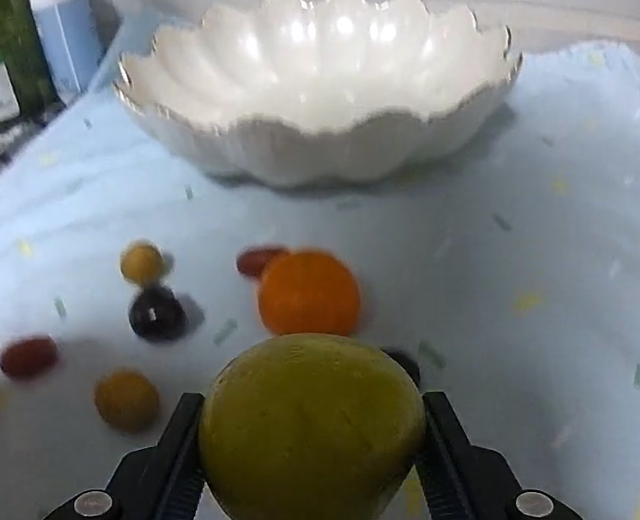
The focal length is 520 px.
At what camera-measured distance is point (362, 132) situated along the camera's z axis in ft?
0.811

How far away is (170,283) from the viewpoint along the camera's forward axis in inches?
10.40

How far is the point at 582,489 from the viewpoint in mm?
166

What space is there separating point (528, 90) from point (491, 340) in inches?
10.74

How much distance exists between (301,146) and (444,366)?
0.415ft

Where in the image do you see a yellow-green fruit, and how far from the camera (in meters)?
(311,446), 0.088 meters

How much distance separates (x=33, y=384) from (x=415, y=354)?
7.11 inches

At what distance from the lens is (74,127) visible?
41.5cm

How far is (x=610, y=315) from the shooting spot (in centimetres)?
22.6

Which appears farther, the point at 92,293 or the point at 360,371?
the point at 92,293

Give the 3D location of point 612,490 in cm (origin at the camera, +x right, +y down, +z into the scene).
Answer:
(11.3, 8.8, 16.3)

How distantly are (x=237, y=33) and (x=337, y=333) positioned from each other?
331 mm

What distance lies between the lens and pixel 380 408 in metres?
0.093

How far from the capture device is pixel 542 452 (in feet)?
0.591

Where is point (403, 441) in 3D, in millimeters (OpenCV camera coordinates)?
(16, 34, 93)

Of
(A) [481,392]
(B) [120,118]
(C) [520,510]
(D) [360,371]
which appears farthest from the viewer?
(B) [120,118]

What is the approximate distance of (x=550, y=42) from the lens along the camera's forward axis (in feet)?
1.490

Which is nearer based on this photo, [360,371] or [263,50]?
[360,371]
